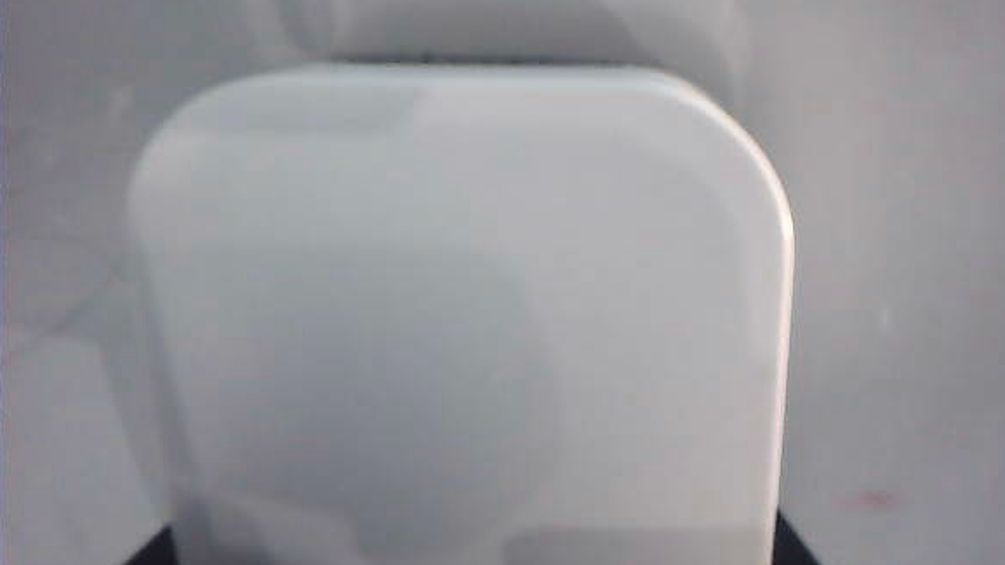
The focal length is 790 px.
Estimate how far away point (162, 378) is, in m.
0.08
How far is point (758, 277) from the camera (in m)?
0.08
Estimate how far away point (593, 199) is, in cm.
7.7
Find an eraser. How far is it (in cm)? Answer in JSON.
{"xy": [465, 339], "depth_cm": 8.0}
